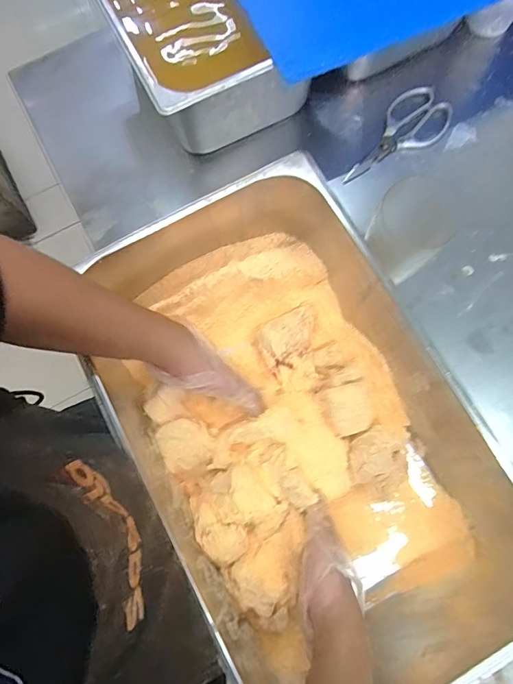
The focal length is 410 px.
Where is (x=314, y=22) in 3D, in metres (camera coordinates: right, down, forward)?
(0.110, -0.608, 0.777)

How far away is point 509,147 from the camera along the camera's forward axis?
2.027 ft

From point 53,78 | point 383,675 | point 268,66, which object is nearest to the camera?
point 383,675

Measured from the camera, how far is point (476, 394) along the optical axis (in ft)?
1.795

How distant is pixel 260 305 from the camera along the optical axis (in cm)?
55.2

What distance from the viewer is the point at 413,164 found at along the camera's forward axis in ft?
2.021

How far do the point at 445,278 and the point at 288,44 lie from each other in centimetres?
58.3

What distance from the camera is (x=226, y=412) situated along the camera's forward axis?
1.567 ft

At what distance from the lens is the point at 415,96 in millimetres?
623

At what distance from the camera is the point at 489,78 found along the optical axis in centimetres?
65.3

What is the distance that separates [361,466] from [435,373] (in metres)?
0.136

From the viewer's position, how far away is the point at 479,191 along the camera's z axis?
605mm

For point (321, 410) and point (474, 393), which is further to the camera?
point (474, 393)

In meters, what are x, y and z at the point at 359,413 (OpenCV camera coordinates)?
(0.118, 0.082, 0.469)

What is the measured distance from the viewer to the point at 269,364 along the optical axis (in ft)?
1.754

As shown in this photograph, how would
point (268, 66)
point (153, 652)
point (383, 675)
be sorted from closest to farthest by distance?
point (153, 652)
point (383, 675)
point (268, 66)

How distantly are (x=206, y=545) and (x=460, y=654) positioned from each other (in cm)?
25.3

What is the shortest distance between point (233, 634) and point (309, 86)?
0.692 meters

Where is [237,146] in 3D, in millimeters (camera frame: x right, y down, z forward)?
(-29, -300, 625)

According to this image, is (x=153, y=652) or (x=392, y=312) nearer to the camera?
(x=153, y=652)

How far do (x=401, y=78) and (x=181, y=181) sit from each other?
0.385 m

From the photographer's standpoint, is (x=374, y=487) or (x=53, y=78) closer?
(x=374, y=487)

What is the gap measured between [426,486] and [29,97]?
2.780 ft
